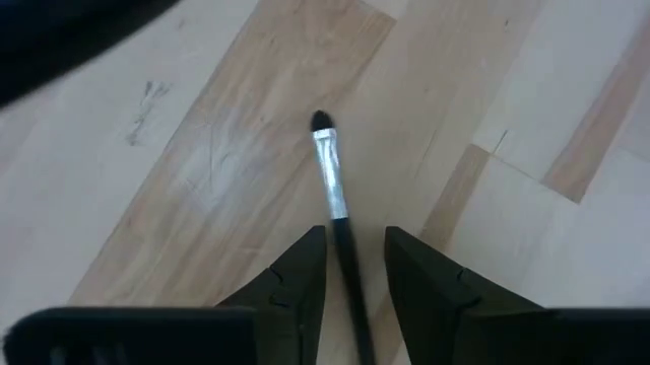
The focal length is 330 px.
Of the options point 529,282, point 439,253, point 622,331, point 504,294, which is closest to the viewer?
point 622,331

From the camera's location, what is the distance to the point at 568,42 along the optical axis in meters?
0.116

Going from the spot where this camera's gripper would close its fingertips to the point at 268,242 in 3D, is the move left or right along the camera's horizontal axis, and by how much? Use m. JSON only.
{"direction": "left", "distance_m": 0.030}

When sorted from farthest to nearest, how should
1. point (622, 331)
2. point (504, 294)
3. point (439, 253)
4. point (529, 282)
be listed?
1. point (529, 282)
2. point (439, 253)
3. point (504, 294)
4. point (622, 331)

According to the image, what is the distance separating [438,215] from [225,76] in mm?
87

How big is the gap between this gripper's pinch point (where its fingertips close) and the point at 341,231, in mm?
6

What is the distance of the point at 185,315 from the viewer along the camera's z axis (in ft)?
0.115

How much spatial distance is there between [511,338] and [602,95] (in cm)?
11.2

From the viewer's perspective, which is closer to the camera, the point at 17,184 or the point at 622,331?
the point at 622,331

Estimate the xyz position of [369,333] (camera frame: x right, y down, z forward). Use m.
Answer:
(0.014, 0.049, 0.108)

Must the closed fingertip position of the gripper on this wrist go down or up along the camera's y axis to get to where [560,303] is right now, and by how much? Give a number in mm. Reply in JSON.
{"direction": "down", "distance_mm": 21}

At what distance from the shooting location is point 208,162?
0.368 ft

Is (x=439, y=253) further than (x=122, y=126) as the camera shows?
No

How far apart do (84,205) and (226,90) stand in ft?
0.204

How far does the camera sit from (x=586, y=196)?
112 millimetres

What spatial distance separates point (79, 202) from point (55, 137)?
24 mm

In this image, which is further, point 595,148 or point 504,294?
point 595,148

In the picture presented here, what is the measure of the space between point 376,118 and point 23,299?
13.3 cm

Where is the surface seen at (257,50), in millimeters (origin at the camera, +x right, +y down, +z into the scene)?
(-24, -48, 115)

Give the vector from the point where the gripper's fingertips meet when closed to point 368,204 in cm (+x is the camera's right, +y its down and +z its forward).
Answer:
(0.4, -1.3, 0.2)

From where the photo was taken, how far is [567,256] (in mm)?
111

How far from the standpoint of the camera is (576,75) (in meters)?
0.115

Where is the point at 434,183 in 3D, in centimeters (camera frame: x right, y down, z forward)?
(3.6, -0.1, 11.2)

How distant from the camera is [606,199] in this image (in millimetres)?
112

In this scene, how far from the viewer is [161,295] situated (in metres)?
0.109

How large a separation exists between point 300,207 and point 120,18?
0.303 feet

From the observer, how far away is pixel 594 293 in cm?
11.0
